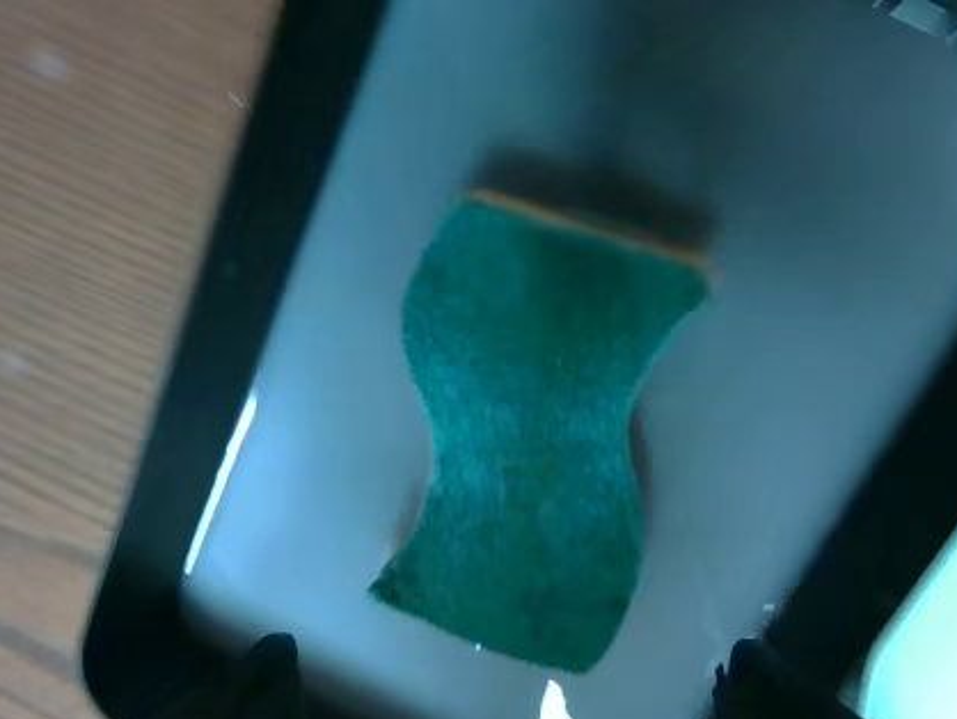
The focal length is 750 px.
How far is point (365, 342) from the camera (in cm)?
21.7
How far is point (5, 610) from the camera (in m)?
0.261
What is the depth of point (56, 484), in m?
0.244
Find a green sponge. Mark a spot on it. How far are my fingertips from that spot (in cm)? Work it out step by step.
Where the fingertips would meet: pixel (503, 675), depth ≈ 9.5 cm
Green sponge: pixel (548, 301), depth ≈ 17.7 cm
Ahead = object depth - fingertip depth = 17.7 - 9.5 = 8.2 cm
Right of the fingertips ≈ 1.0 cm
Down from the fingertips ≈ -6.0 cm
Total distance = sqrt(ahead^2 + right^2 + down^2) = sqrt(8.2^2 + 1.0^2 + (-6.0)^2) = 10.2 cm
